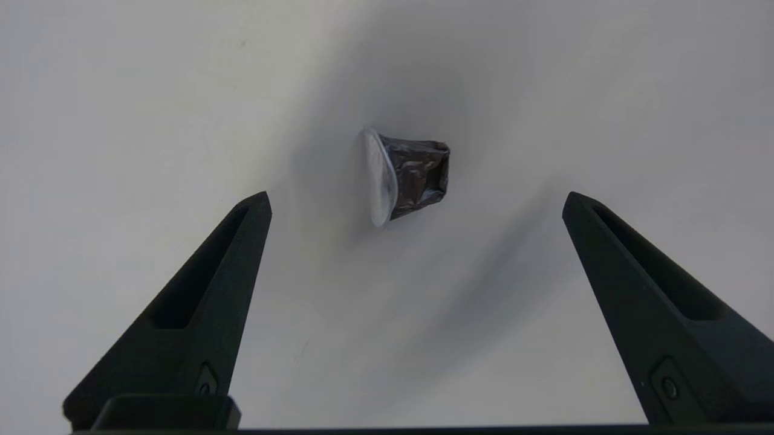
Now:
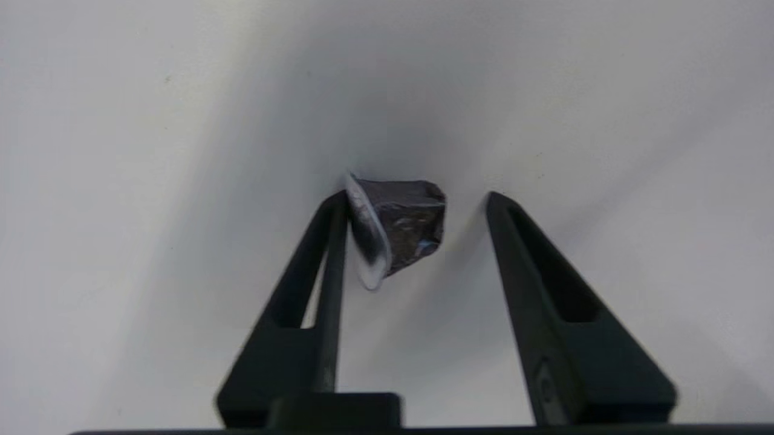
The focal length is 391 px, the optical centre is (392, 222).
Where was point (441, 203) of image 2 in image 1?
[445, 152]
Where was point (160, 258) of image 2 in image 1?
[195, 205]
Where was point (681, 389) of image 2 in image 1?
hidden
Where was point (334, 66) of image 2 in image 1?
[362, 34]
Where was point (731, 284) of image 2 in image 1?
[707, 257]
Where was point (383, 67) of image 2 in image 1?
[402, 37]
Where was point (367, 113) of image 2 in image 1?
[387, 77]
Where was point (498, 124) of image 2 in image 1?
[498, 91]
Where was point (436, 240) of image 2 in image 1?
[442, 190]
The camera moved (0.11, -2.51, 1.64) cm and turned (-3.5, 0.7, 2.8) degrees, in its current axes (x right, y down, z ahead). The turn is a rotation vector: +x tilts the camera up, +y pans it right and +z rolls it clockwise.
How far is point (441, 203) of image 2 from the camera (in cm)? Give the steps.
Match in image 1: (445, 152)
Lens distortion: small
Without the rotation = (445, 152) rotated by (3.5, -0.7, -2.8) degrees = (437, 125)
Parallax in y = 125 - 203 = -78 px
Pixels from centre = 125 - 222 = -97 px
Depth = (focal length * move down - pixels from centre * move ahead) / parallax = (391 * (-2.51) - (-97) * 1.64) / (-78) = (-981.41 - (-159.08)) / (-78) = -822.33 / (-78) = 10.5 cm
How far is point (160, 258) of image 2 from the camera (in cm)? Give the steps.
Match in image 1: (195, 205)
Lens distortion: small
Without the rotation = (195, 205) rotated by (3.5, -0.7, -2.8) degrees = (187, 191)
Parallax in y = 191 - 258 = -67 px
Pixels from centre = 191 - 222 = -31 px
Depth = (focal length * move down - pixels from centre * move ahead) / parallax = (391 * (-2.51) - (-31) * 1.64) / (-67) = (-981.41 - (-50.84)) / (-67) = -930.57 / (-67) = 13.9 cm
